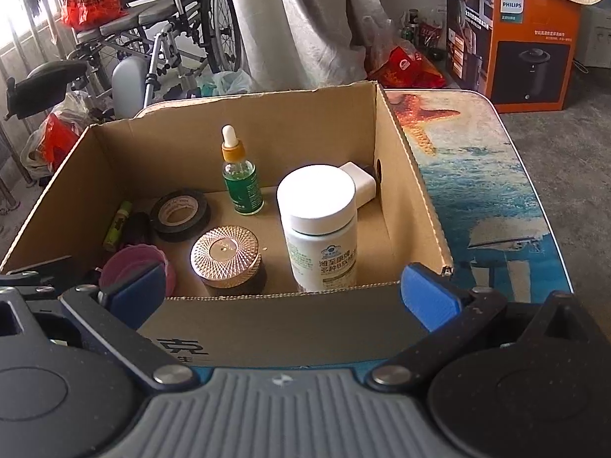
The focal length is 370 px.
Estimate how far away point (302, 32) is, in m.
1.20
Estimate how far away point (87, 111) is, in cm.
137.7
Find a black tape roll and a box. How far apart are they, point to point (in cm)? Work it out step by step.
Black tape roll: pixel (182, 214), depth ≈ 38.3 cm
Box: pixel (159, 152), depth ≈ 38.7 cm
Offset across the image ≈ 7.2 cm
Depth offset = 38.7 - 38.3 = 0.4 cm
Distance = sqrt(offset across the image^2 + depth offset^2) = sqrt(7.2^2 + 0.4^2) = 7.2 cm
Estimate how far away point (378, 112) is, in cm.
33.7
